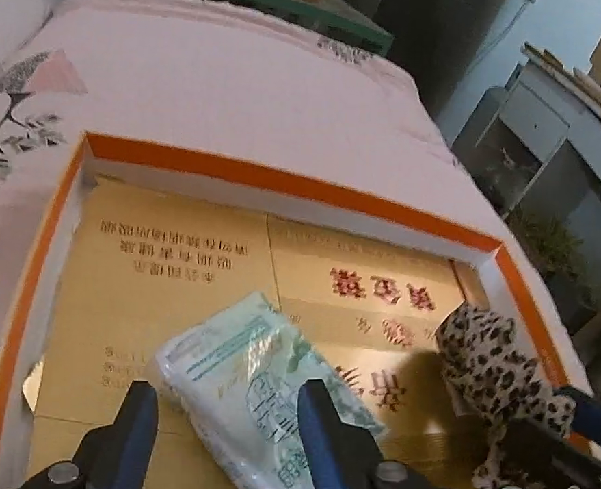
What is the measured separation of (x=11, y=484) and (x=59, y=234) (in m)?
0.107

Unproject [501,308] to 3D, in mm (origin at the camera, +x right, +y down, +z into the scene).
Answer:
(152, 44, 287)

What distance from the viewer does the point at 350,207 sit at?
25.7 cm

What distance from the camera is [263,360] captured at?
0.145 metres

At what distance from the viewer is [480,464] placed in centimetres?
18.2

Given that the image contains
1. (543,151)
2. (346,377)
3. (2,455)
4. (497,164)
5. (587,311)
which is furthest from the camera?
(497,164)

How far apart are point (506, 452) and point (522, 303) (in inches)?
6.11

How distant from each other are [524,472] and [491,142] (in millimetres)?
1626

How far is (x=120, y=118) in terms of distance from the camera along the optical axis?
0.274 m

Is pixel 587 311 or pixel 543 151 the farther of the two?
pixel 543 151

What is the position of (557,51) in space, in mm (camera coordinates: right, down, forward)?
(1335, -985, 1666)

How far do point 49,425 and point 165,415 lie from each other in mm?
44

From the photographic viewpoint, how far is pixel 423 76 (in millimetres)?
2225

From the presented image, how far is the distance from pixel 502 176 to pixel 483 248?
4.700 feet

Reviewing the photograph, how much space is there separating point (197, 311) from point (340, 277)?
3.55 inches

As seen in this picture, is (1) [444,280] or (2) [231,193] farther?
(1) [444,280]

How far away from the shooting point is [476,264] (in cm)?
31.2

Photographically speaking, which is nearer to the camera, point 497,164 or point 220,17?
point 220,17

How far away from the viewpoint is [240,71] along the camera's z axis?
415mm

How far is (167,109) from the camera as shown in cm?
30.6

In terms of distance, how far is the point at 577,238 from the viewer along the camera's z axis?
135.9 centimetres

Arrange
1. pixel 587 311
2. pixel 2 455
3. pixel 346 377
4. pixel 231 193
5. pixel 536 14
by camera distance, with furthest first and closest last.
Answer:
pixel 536 14 → pixel 587 311 → pixel 231 193 → pixel 346 377 → pixel 2 455

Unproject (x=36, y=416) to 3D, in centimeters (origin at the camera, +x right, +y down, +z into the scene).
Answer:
(-9.2, 6.0, 11.7)
